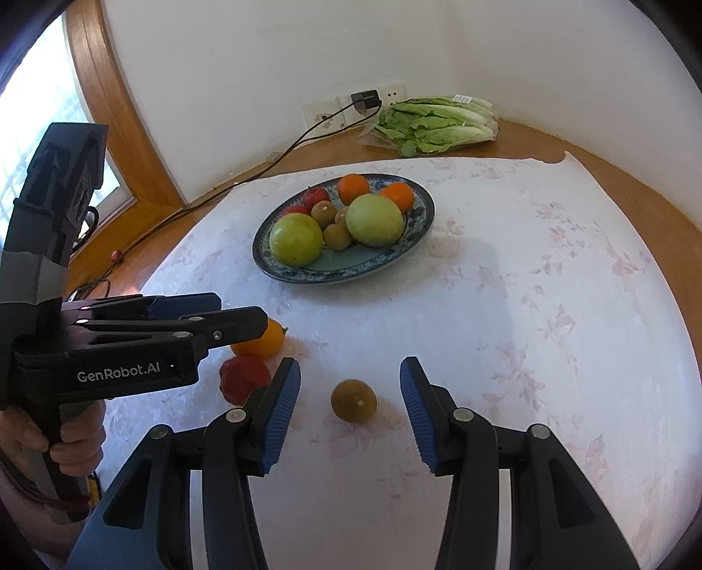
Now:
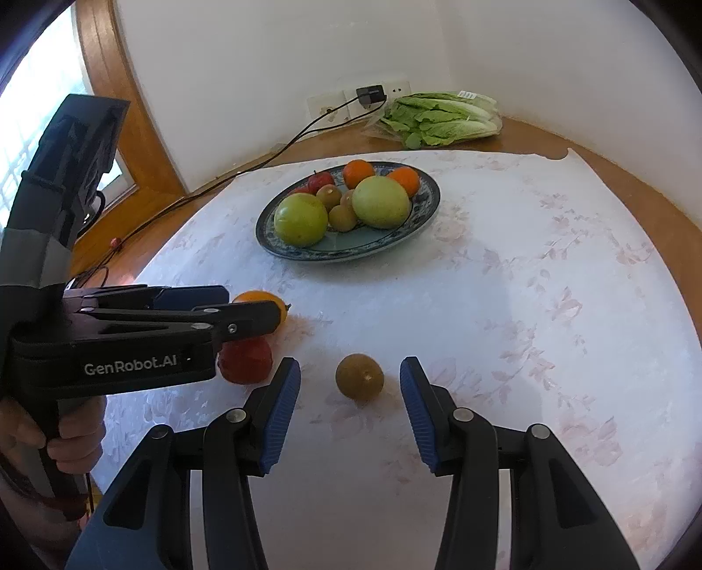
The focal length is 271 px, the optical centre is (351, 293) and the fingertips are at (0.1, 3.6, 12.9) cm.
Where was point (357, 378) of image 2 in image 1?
[351, 403]
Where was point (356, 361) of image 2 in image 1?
[349, 387]
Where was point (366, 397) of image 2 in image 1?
[360, 420]
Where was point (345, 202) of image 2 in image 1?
[340, 220]
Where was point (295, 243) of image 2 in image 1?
[290, 264]
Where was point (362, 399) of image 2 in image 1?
[356, 422]
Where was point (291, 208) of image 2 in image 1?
[285, 230]
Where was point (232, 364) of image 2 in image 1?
[232, 387]
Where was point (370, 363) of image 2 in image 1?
[363, 388]
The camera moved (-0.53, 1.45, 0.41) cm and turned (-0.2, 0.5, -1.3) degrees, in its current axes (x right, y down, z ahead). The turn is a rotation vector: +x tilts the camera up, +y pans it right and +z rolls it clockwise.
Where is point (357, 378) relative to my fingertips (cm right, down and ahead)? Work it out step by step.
Match in image 1: (351, 403)
Lens distortion: too large to triangulate
Estimated depth ≈ 12.3 cm
Right of the camera = (x − centre x) × depth / focal length = (357 − 351) × 12.3 / 271 = 0.3 cm
Down from the camera = (y − centre y) × depth / focal length = (378 − 293) × 12.3 / 271 = 3.9 cm
Offset = (right, down, depth) − fingertips = (0.3, 3.9, 12.3) − (0.1, 3.6, 12.9) = (0.2, 0.3, -0.6) cm
Between the fingers? yes
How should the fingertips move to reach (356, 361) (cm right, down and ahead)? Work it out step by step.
Match in image 1: (349, 387)
Lens distortion: too large to triangulate
Estimated depth ≈ 13.0 cm
Right of the camera = (x − centre x) × depth / focal length = (356 − 351) × 13.0 / 271 = 0.2 cm
Down from the camera = (y − centre y) × depth / focal length = (361 − 293) × 13.0 / 271 = 3.3 cm
Offset = (right, down, depth) − fingertips = (0.2, 3.3, 13.0) − (0.1, 3.6, 12.9) = (0.1, -0.3, 0.1) cm
Between the fingers? yes
